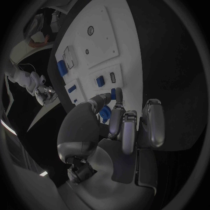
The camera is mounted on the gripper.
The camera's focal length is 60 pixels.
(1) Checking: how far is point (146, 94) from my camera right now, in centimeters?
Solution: 14.3
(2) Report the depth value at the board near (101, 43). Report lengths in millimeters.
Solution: 118
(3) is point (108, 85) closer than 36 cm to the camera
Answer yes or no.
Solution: Yes.
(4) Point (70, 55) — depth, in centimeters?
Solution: 16.4
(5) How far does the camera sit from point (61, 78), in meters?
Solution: 0.315
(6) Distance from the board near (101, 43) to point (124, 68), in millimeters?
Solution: 77
